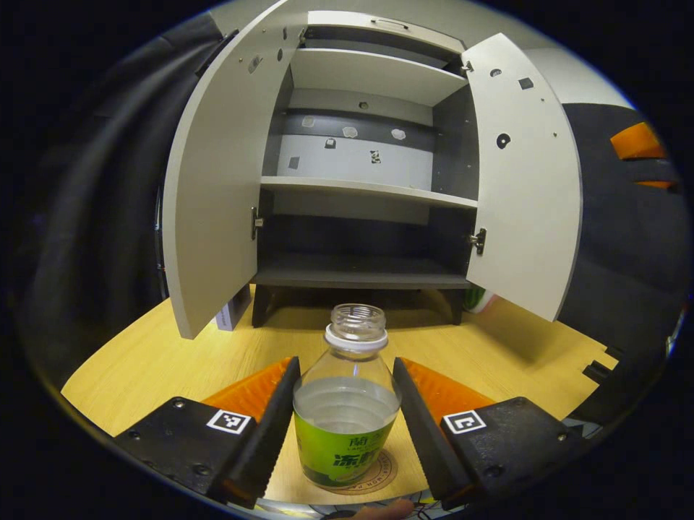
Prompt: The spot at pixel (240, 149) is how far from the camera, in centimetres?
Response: 25.4 cm

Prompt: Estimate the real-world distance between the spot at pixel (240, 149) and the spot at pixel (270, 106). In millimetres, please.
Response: 172 mm

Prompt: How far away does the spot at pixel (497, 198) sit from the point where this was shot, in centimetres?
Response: 37.2 cm

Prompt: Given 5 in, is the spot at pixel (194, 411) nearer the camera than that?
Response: yes

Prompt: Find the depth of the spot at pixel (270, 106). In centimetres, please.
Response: 32.4 cm

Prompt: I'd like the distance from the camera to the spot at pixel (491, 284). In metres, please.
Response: 0.388 m

